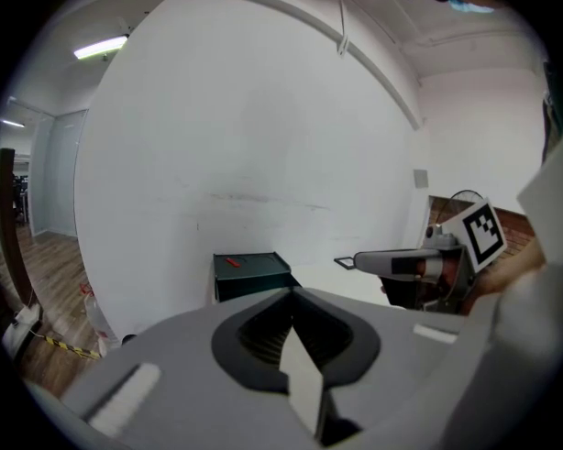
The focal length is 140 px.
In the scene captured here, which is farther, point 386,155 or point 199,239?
point 386,155

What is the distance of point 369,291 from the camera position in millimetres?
477

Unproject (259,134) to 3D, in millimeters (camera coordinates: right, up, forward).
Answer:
(-78, 310, 420)

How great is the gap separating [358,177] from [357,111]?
37.6cm

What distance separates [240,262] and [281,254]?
185 mm

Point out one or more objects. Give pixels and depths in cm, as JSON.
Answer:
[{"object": "box", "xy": [251, 275], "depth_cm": 38.8}]

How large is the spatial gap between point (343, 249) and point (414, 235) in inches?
47.00

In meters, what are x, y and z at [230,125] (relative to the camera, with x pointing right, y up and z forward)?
(-0.166, 0.322, 0.375)

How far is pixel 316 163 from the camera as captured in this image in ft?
1.769

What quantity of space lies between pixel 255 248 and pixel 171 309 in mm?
428

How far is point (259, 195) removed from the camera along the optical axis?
47.9 centimetres

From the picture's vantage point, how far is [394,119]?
740 mm

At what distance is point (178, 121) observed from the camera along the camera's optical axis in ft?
1.008

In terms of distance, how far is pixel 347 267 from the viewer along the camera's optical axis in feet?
2.158

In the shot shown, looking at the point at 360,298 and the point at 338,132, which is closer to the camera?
the point at 360,298

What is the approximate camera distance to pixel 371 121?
2.048ft

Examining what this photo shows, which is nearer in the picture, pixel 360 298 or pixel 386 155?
pixel 360 298

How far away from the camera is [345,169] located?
2.004 feet
